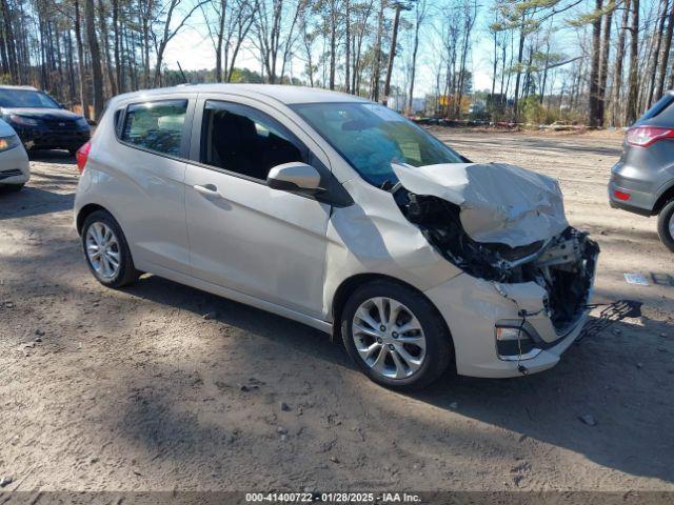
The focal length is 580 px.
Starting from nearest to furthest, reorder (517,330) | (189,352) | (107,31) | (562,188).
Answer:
1. (517,330)
2. (189,352)
3. (562,188)
4. (107,31)

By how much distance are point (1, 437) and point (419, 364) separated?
7.55 feet

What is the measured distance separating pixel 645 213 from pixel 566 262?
3364 millimetres

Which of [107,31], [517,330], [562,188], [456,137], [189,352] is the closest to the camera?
[517,330]

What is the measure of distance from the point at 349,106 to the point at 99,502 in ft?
10.2

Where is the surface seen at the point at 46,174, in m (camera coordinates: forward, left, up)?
(11.73, 5.89, 1.59)

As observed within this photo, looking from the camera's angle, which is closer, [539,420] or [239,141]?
[539,420]

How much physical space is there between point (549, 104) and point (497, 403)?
40.5 metres

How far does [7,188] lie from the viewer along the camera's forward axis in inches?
382

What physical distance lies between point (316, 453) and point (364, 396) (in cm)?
64

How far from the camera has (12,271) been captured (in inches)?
223

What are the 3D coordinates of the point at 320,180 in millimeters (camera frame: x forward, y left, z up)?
(3605, 102, 450)

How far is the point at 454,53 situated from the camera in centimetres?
4759

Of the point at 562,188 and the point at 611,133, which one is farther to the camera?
the point at 611,133

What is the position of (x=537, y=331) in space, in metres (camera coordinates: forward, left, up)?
(3.23, -1.12, -0.44)

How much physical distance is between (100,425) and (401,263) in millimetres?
1889

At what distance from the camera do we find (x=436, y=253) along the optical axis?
10.5 ft

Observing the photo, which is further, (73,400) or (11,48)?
(11,48)

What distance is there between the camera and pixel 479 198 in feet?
11.1

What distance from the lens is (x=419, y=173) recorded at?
3453 millimetres

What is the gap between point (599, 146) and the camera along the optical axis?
2041 centimetres

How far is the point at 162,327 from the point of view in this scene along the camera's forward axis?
175 inches

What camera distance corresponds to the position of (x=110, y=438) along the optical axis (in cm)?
306
